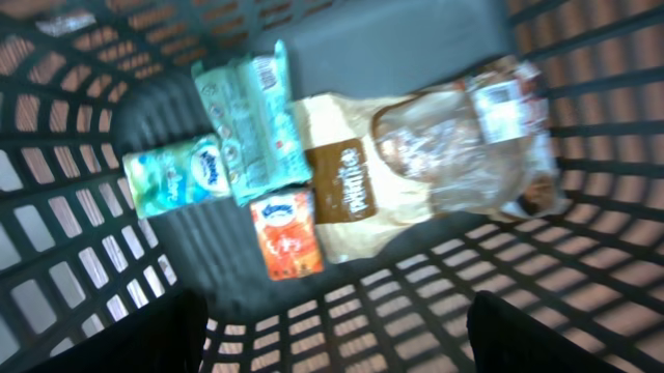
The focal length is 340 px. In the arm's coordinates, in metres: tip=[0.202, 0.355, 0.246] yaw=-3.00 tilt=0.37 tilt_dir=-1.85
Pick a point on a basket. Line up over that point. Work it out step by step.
Basket: at (100, 103)
Where the gripper would land: (297, 201)
Gap right in the image ≈ -0.145 m
Gap up in the image ≈ 0.076 m
Image right, in the arm's axes = (cos(yaw), sin(yaw)) = (cos(-3.00), sin(-3.00)) = (-0.990, -0.141)
Image up, in the arm's axes = (-sin(yaw), cos(yaw)) = (0.141, -0.990)
Move = gap right * image right + gap up * image up = -0.145 * (-0.990, -0.141) + 0.076 * (0.141, -0.990) = (0.154, -0.055) m
New position = tip + move = (0.202, 0.355) + (0.154, -0.055) = (0.356, 0.300) m
Distance to move = sqrt(0.154^2 + (-0.055)^2) = 0.164 m
Lined up already (within 0.02 m)? 0.164 >= 0.02, so no
